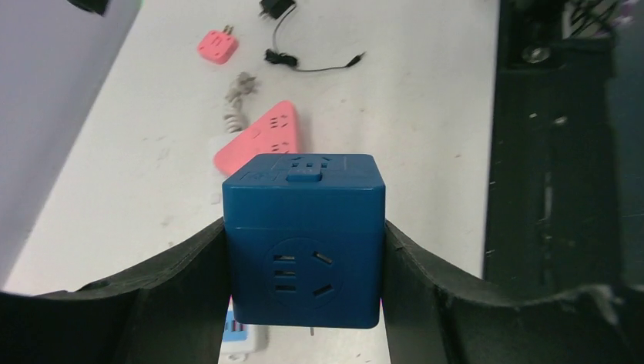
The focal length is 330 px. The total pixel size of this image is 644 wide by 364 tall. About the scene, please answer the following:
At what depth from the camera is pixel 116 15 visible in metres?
0.69

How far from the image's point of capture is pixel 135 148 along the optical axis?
0.57 metres

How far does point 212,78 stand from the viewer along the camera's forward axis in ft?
1.93

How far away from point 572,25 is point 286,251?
1.809ft

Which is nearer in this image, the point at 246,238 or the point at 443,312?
the point at 443,312

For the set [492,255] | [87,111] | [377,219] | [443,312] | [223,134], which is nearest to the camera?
[443,312]

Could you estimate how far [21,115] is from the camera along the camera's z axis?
1.814 ft

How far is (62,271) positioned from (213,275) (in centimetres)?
55.7

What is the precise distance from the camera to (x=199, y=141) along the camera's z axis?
21.40 inches

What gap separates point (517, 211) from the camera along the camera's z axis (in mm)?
394

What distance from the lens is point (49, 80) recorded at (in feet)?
1.93

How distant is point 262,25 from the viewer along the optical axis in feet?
1.99

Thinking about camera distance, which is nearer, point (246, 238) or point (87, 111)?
point (246, 238)

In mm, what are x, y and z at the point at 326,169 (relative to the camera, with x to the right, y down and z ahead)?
(2, -5, 137)

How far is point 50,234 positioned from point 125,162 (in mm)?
170

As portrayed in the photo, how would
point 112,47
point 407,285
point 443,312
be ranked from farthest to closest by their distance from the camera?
point 112,47
point 407,285
point 443,312

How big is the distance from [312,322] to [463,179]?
0.35 meters

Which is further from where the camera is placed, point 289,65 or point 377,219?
point 289,65

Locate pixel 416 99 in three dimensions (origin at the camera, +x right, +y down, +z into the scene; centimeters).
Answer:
(13.5, -11.8, 48.0)

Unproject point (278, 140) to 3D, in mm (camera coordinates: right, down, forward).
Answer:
(-57, -54, 439)

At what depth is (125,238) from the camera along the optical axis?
0.51 m

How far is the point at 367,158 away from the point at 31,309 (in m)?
0.13

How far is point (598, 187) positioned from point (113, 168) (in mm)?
701
